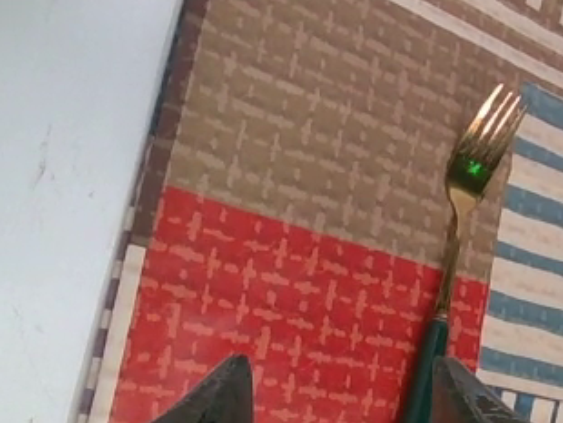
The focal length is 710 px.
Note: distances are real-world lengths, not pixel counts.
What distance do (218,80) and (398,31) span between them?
89mm

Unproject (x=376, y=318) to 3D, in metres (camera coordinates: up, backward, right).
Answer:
(-0.045, -0.293, 0.040)

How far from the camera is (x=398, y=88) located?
1.022 feet

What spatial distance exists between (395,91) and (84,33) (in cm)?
12.8

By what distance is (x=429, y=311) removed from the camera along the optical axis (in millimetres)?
304

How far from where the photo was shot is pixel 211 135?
0.273 m

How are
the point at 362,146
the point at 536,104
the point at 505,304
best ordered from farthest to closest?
1. the point at 536,104
2. the point at 505,304
3. the point at 362,146

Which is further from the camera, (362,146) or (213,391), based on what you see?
(362,146)

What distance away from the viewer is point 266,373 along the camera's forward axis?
27.0 cm

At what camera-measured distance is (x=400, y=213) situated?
304mm

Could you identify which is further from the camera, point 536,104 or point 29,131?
point 536,104

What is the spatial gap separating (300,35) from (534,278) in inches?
6.23

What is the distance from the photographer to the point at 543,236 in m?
0.337

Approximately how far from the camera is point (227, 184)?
0.897ft

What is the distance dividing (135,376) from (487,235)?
0.171 meters

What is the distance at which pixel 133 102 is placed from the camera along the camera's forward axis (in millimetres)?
264

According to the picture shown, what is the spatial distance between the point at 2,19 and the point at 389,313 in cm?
17.9

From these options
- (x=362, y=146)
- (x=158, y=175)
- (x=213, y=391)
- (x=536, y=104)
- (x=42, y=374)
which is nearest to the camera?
(x=213, y=391)

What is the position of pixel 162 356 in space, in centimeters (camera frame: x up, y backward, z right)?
(-5.2, -25.4, -4.2)

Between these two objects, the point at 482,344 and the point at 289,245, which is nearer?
the point at 289,245

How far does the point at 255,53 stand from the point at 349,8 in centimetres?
5.0

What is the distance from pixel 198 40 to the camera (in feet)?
0.906

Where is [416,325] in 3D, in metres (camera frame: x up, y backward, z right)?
(-0.050, -0.301, 0.059)
